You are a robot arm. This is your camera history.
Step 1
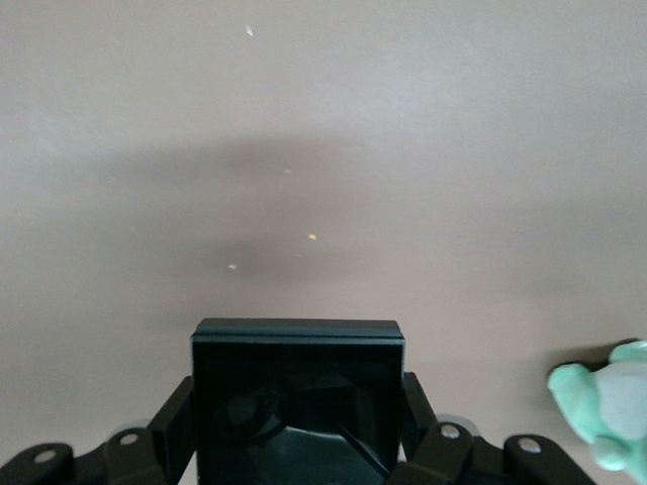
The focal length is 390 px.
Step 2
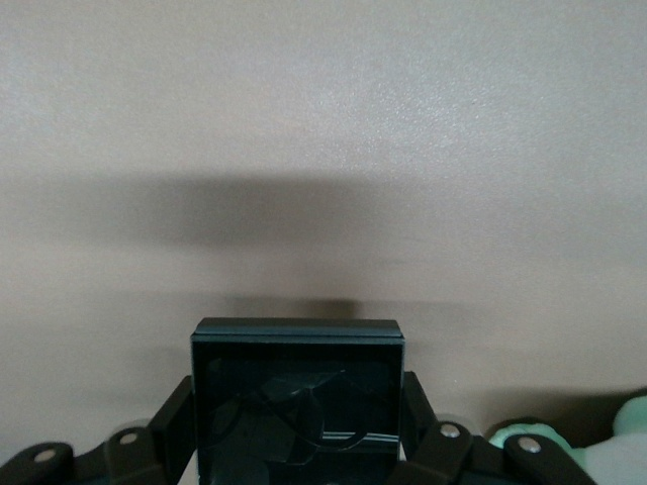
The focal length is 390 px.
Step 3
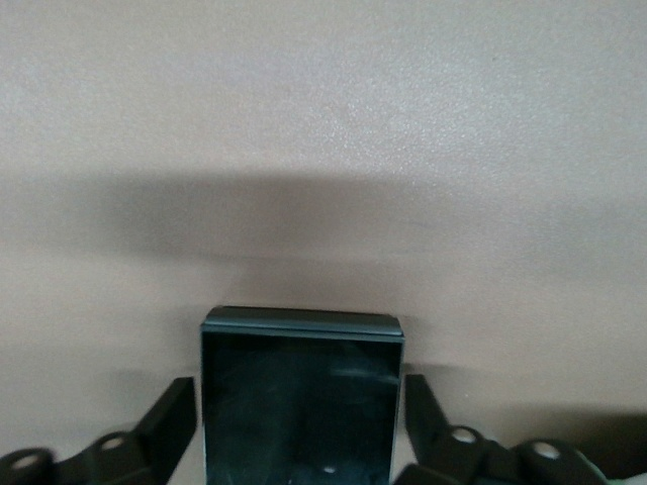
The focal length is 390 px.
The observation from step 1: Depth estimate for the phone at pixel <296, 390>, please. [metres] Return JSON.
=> {"value_m": 0.134}
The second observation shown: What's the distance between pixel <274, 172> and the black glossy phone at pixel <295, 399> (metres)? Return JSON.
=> {"value_m": 0.090}
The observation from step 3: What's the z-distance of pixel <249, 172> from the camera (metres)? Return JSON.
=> {"value_m": 0.137}
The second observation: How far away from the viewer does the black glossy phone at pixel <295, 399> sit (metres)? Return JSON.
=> {"value_m": 0.133}
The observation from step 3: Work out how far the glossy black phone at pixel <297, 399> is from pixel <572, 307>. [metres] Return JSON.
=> {"value_m": 0.105}
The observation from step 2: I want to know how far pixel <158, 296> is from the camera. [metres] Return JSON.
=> {"value_m": 0.177}
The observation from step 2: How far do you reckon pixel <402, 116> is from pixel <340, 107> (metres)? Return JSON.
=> {"value_m": 0.026}
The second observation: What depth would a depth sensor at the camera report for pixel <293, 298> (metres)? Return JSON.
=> {"value_m": 0.175}
